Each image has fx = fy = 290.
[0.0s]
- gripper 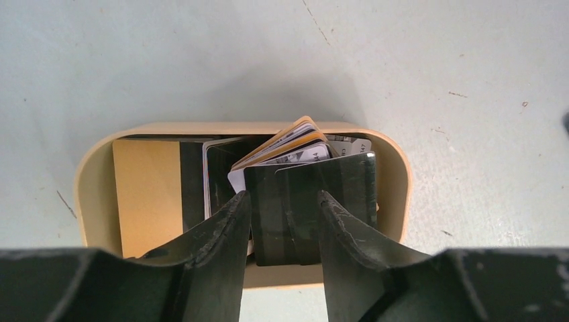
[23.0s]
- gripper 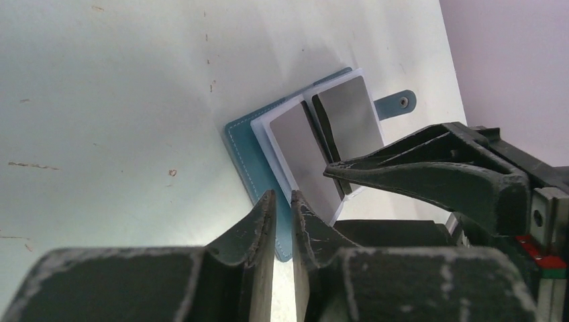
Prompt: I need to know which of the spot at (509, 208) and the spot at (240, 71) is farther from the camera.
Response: The spot at (240, 71).

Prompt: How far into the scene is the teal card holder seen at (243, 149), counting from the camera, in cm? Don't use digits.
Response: Nineteen centimetres.

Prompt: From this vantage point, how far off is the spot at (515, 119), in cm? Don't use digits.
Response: Fifty-four centimetres.

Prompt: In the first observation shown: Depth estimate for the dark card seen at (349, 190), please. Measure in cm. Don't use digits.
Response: Sixteen centimetres.

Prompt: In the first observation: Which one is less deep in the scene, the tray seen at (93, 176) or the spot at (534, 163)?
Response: The tray seen at (93, 176).

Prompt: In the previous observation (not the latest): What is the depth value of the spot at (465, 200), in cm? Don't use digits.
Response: Twenty-three centimetres.

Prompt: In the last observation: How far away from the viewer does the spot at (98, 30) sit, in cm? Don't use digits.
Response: Fourteen centimetres.

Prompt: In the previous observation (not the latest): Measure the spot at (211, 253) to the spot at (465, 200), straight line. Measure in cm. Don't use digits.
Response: Twenty-three centimetres.

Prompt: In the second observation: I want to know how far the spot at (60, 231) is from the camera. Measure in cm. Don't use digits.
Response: Twelve centimetres.

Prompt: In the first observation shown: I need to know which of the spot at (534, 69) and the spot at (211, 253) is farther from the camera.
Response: The spot at (534, 69).

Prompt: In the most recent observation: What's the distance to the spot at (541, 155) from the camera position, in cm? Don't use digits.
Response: Fifty-four centimetres.

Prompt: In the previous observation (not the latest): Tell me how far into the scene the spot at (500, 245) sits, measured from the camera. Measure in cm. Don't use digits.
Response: Twenty-five centimetres.

